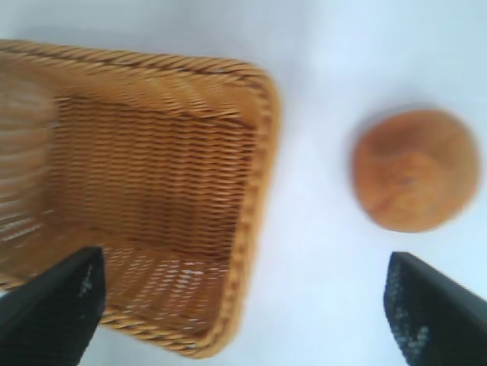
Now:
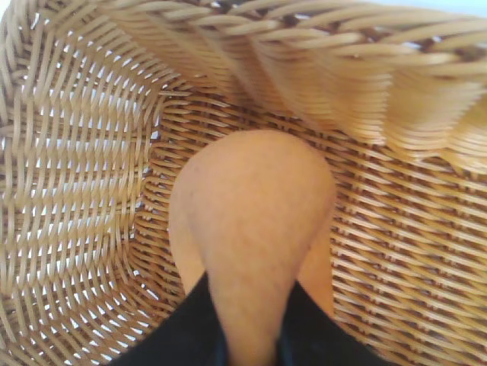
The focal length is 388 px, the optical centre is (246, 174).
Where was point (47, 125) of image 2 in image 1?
out of view
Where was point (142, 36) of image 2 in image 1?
[29, 68]
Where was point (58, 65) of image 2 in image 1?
out of view
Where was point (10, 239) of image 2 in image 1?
out of view
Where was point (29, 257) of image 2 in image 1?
out of view
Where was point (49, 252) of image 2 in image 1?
out of view
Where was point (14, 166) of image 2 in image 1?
out of view
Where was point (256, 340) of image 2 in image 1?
moved
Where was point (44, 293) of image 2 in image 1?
out of view
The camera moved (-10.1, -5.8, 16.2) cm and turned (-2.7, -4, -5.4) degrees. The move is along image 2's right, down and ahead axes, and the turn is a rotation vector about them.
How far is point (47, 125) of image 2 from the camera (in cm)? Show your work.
In image 1: out of view, so can't triangulate
Depth by eye ≈ 18.2 cm
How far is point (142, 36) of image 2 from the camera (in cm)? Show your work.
In image 1: (29, 68)
Lens distortion: small
Without the rotation = (29, 68) rotated by (2.7, 4, 5.4) degrees = (72, 34)
Disparity in x = 72 - 142 = -70 px
Pixels from centre = 72 - 246 = -174 px
Depth = (focal length · move right - pixels from centre · move ahead) / disparity = (388 · (-10.1) - (-174) · 16.2) / (-70) = (-3918.8 - (-2818.8)) / (-70) = -1100 / (-70) = 15.7 cm
